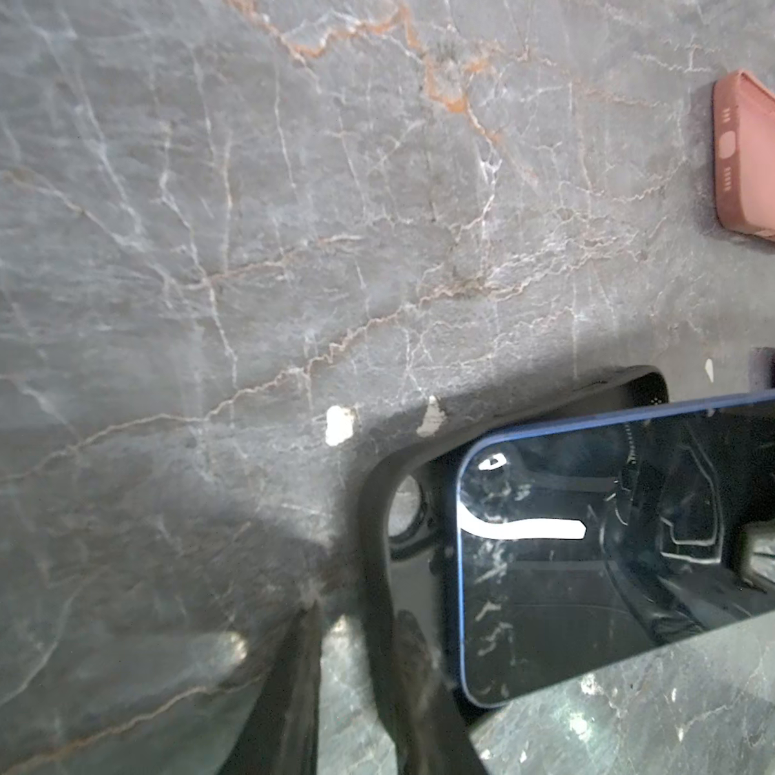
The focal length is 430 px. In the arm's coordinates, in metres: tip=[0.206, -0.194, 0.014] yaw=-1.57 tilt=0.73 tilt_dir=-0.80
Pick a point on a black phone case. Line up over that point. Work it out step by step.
Black phone case: pixel (379, 537)
Spot straight below the gripper: (326, 614)
Offset right in the picture ≈ 0.008 m
Offset up in the picture ≈ 0.018 m
Picture right, in the arm's axes = (cos(yaw), sin(yaw)) = (cos(-1.57), sin(-1.57)) = (0.001, -1.000)
Picture up, in the arm's axes = (-sin(yaw), cos(yaw)) = (1.000, 0.001)
Move = offset right · picture right + offset up · picture up = 0.008 · (0.001, -1.000) + 0.018 · (1.000, 0.001) = (0.018, -0.008) m
Goal = tip + move = (0.206, -0.194) + (0.018, -0.008) = (0.224, -0.202) m
Distance to move = √(0.018² + (-0.008)²) = 0.01970 m
Already lined up (within 0.02 m)? 0.01970 < 0.02, so yes
